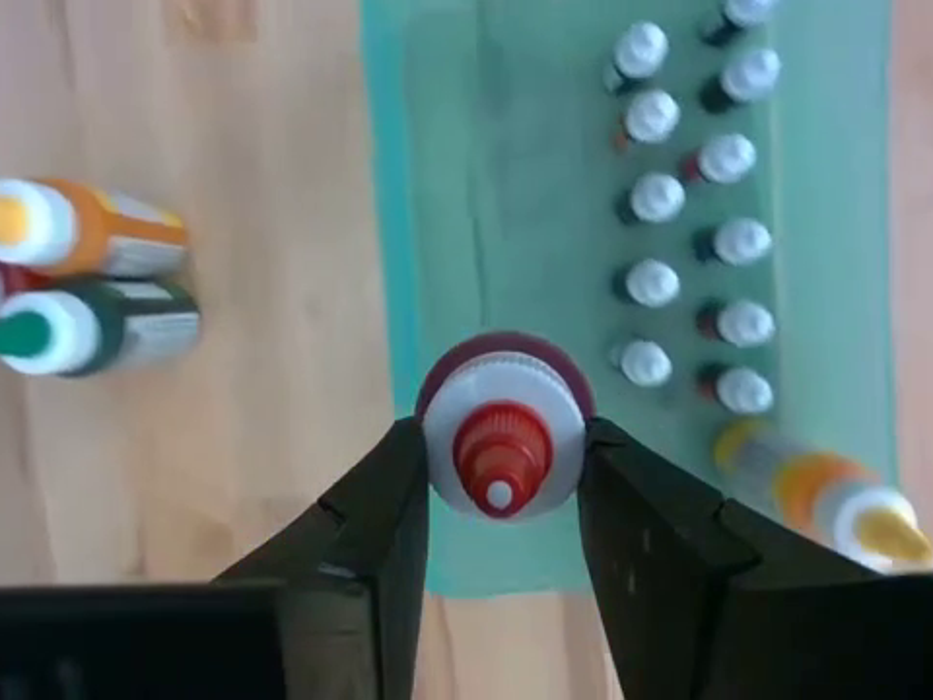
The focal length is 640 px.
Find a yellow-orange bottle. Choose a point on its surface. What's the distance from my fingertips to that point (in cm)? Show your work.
Where the fingertips would meet: at (515, 454), depth ≈ 10.9 cm
Yellow-orange bottle: at (57, 226), depth ≈ 20.5 cm
Forward = object depth − fingertip depth = 20.5 − 10.9 = 9.6 cm
Right of the fingertips ≈ -14.0 cm
Down from the fingertips ≈ -5.7 cm
Distance = √(forward² + right² + down²) = √(9.6² + (-14.0)² + (-5.7)²) = 17.9 cm
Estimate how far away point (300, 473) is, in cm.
30.5
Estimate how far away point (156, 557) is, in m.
0.309
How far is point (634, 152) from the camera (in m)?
0.289
